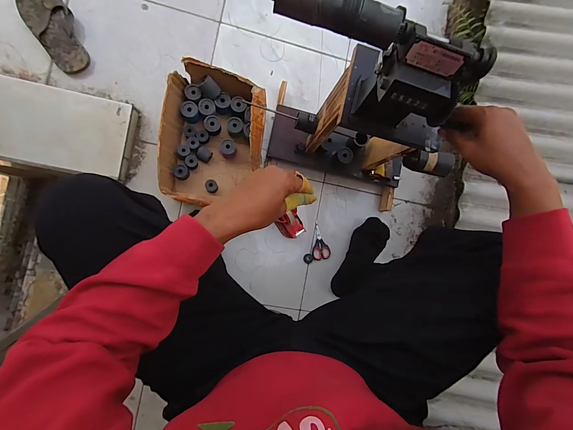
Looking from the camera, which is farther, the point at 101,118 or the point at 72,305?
the point at 101,118

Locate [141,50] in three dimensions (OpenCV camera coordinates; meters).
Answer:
(-0.409, -0.465, 0.831)

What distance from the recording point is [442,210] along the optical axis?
0.963 metres

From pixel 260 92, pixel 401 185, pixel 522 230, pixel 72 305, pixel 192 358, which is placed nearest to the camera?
pixel 72 305

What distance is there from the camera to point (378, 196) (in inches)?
37.14

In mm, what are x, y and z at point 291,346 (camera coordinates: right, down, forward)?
(10, 246, 532)

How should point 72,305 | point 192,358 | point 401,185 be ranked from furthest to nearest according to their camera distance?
1. point 401,185
2. point 192,358
3. point 72,305

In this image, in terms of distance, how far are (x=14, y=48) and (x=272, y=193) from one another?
2.974 ft

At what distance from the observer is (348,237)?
0.901 metres

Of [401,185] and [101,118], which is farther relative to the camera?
[401,185]

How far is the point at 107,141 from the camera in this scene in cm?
76.8

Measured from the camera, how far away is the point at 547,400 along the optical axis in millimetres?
283

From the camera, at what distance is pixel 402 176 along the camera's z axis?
0.942 m

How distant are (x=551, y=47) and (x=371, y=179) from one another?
23.97 inches

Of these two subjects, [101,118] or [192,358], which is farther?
[101,118]

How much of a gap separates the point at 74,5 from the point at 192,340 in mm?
944

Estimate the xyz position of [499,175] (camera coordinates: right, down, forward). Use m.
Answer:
(0.290, -0.054, 0.390)

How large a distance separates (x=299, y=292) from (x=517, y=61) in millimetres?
891

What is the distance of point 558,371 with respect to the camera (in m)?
0.310

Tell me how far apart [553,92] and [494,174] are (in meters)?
0.667

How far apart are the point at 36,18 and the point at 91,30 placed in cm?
13.1

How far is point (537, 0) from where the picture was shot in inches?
32.30

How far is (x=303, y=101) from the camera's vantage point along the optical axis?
889mm
